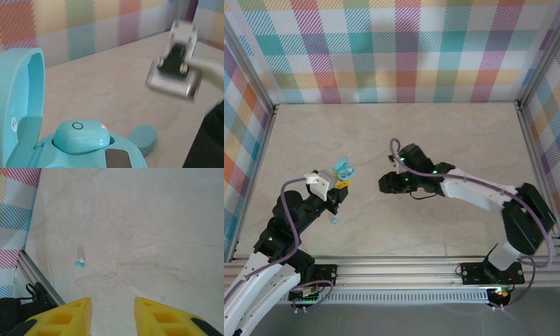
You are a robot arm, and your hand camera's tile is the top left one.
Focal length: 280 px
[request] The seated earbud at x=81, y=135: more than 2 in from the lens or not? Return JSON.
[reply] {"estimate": true}
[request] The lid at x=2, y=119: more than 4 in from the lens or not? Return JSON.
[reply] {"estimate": false}
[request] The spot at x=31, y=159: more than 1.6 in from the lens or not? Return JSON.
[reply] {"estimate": true}
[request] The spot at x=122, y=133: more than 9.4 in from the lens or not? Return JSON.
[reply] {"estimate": true}
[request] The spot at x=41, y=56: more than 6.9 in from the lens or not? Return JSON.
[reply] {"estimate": false}
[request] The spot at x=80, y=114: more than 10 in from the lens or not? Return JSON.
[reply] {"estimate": true}
